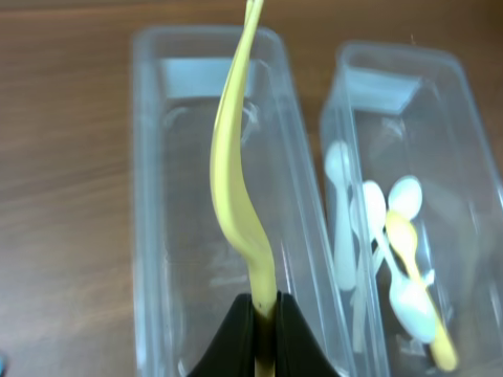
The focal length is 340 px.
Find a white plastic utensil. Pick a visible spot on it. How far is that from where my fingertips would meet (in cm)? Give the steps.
Where the fingertips would meet: at (264, 309), depth ≈ 9.5 cm
White plastic utensil: at (337, 162), depth ≈ 37.9 cm
Forward = object depth − fingertip depth = 37.9 − 9.5 = 28.4 cm
Right of the fingertips ≈ 7.8 cm
Down from the fingertips ≈ -6.3 cm
Total distance = √(forward² + right² + down²) = √(28.4² + 7.8² + (-6.3)²) = 30.1 cm
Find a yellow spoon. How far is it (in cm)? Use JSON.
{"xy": [400, 230], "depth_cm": 35.3}
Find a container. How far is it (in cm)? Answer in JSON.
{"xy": [400, 114], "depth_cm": 42.1}
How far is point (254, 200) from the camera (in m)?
0.355
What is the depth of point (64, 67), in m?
0.384
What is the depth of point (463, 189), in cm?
40.6
